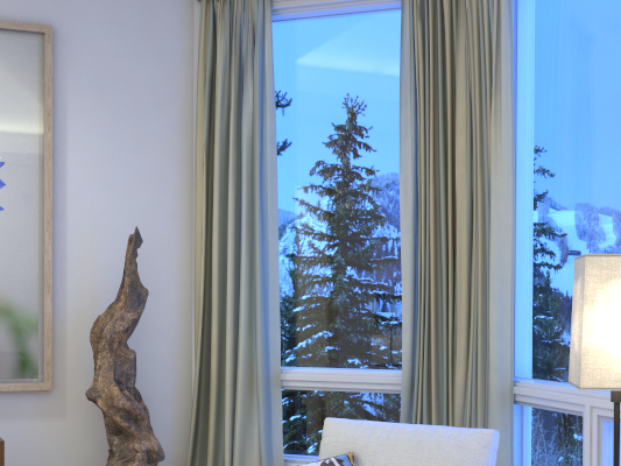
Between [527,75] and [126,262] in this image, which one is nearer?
[527,75]

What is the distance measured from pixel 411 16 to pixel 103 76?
1299mm

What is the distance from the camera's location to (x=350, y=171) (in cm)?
424

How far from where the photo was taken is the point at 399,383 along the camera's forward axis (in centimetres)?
401

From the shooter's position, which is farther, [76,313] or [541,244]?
[76,313]

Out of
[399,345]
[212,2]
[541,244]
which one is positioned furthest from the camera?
[212,2]

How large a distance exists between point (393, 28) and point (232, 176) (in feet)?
2.89

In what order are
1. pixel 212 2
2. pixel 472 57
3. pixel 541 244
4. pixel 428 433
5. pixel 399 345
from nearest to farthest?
pixel 428 433 < pixel 541 244 < pixel 472 57 < pixel 399 345 < pixel 212 2

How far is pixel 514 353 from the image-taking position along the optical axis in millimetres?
3718

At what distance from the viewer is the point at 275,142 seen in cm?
430

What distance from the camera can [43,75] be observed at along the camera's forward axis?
4.29 metres

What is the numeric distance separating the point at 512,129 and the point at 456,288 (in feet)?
2.15

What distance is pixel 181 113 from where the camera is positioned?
4467mm

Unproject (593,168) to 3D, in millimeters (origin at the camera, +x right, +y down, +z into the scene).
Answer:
(910, -208, 3288)

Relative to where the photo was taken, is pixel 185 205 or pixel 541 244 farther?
pixel 185 205

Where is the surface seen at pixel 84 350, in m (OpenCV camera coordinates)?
(-0.92, 0.48, 4.27)

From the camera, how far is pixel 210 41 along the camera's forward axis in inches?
173

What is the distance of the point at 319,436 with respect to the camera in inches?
164

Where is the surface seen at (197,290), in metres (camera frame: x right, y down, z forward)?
(-0.47, 0.24, 4.38)

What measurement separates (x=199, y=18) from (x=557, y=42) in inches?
63.2

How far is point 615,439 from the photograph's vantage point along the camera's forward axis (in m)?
2.42

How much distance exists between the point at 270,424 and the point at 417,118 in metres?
1.36

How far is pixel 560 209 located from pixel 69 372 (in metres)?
2.09
